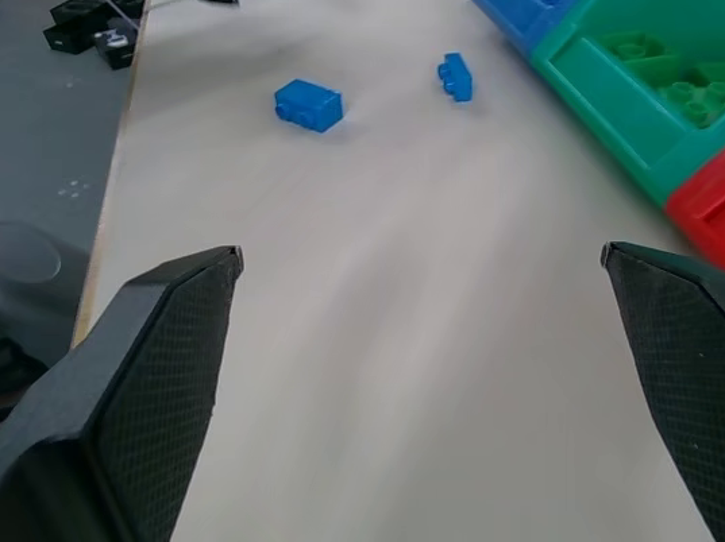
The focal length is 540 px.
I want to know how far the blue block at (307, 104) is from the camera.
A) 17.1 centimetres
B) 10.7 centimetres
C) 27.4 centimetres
C) 27.4 centimetres
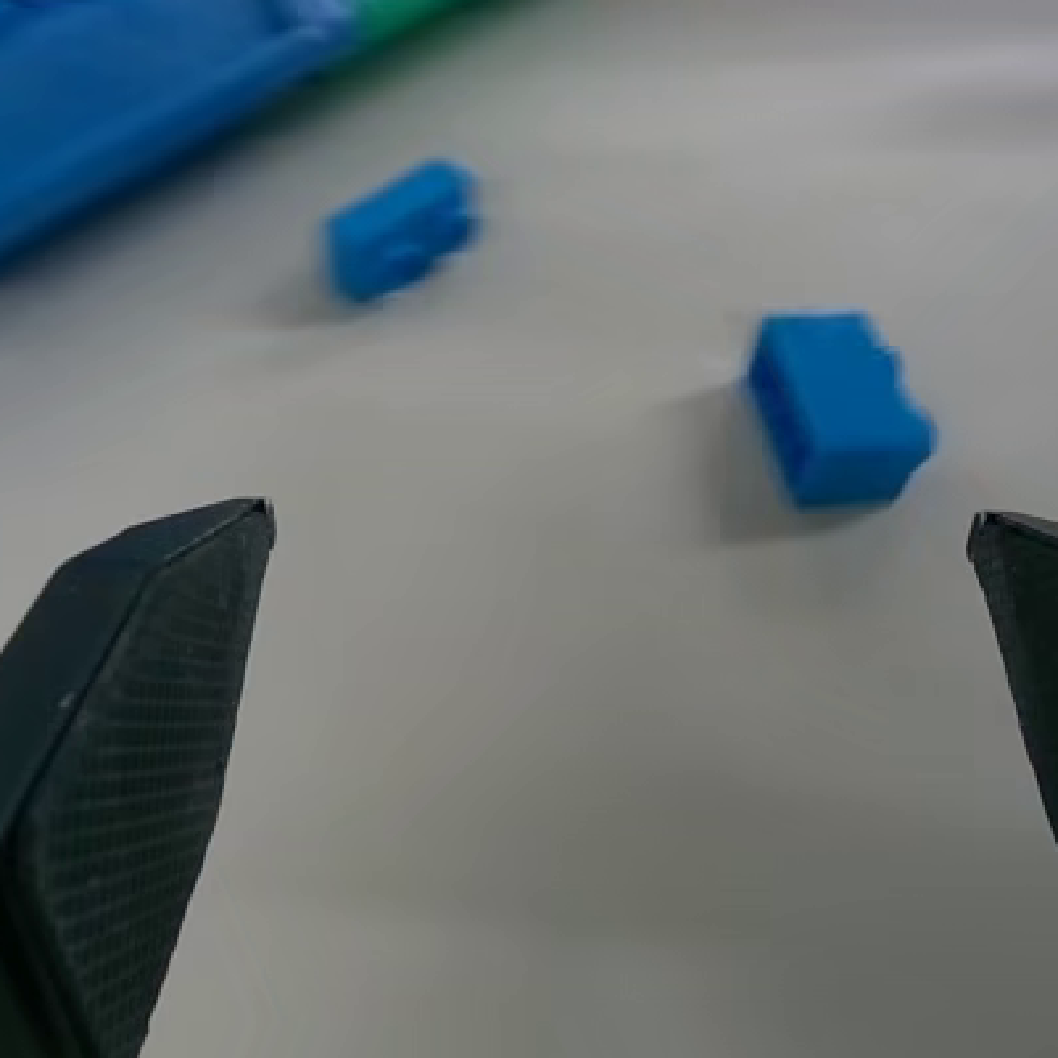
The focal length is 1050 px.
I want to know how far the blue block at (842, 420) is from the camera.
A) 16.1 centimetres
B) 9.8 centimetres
A) 16.1 centimetres
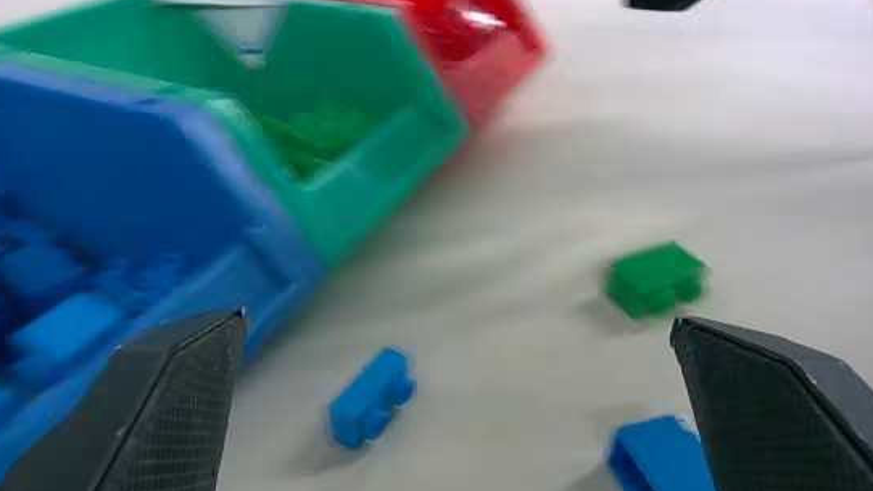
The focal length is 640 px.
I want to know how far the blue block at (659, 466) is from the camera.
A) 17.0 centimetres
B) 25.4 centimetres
A) 17.0 centimetres
